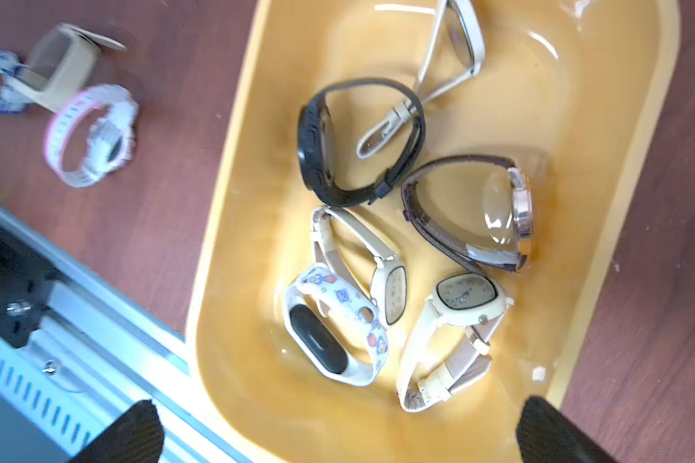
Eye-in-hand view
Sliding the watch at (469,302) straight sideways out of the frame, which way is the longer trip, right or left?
Left
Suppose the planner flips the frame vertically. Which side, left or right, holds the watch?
Right
